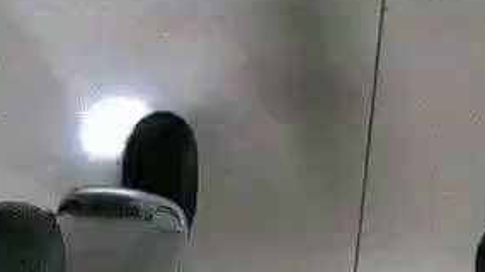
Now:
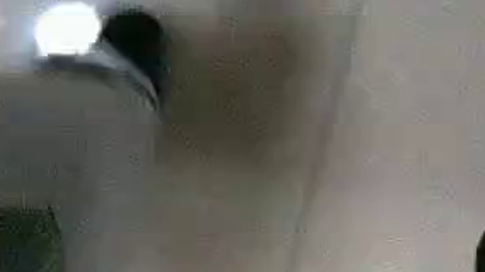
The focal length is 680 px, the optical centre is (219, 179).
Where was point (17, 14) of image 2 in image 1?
[54, 133]
